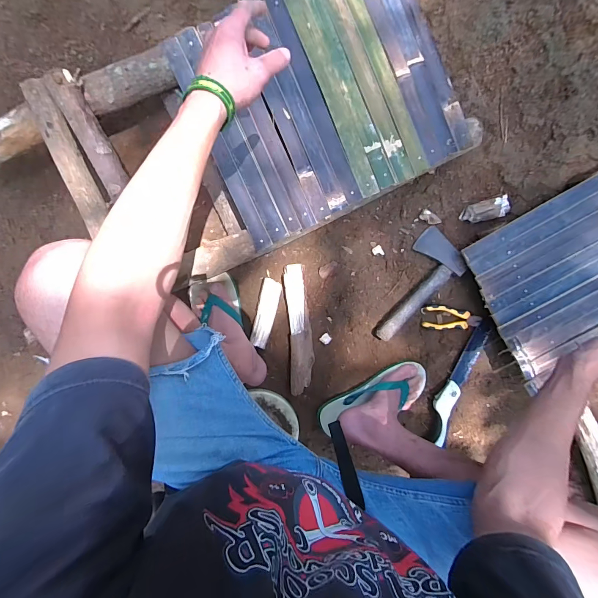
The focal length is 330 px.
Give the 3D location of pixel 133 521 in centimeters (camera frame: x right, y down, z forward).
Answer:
(-10.2, 13.7, 20.6)

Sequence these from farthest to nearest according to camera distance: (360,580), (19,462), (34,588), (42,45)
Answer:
(42,45) > (360,580) > (19,462) > (34,588)

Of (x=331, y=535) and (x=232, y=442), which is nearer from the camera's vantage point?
(x=331, y=535)

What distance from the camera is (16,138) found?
0.610m

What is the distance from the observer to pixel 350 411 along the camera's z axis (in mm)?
698

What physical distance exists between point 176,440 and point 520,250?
717mm

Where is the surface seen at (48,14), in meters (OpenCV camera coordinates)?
(-0.512, -0.581, 0.682)

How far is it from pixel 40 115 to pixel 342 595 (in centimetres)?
76.6

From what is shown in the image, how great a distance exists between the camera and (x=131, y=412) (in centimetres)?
23.0

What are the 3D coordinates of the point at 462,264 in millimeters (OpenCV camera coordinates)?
(353, -74, 722)

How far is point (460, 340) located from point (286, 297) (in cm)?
41.3

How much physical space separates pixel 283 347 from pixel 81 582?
0.620 meters

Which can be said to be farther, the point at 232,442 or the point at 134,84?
the point at 134,84

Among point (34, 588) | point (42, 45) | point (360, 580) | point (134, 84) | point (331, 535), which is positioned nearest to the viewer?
point (34, 588)

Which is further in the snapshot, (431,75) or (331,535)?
(431,75)

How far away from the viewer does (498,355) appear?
0.770 metres

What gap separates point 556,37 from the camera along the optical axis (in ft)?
2.278

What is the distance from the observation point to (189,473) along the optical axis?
0.425 m

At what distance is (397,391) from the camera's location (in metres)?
0.737

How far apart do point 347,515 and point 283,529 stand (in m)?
0.145

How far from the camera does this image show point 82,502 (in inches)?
7.19

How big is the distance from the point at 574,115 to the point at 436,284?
45.5 cm

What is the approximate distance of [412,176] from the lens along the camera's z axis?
64.5 centimetres
